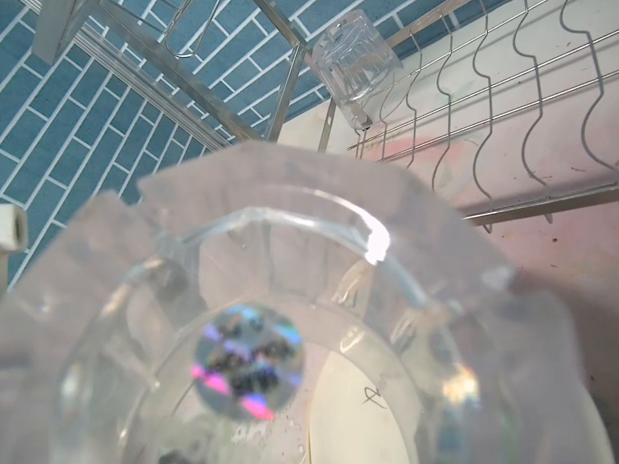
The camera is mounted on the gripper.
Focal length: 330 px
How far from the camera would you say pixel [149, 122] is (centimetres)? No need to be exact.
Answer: Somewhere near 73 cm.
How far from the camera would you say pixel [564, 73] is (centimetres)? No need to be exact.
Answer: Somewhere near 34 cm.
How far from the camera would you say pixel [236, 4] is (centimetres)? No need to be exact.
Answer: Somewhere near 54 cm.
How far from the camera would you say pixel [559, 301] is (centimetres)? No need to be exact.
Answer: Somewhere near 25 cm.
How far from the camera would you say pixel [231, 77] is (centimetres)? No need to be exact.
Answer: Somewhere near 67 cm.
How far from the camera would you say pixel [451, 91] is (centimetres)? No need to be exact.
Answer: Somewhere near 42 cm.
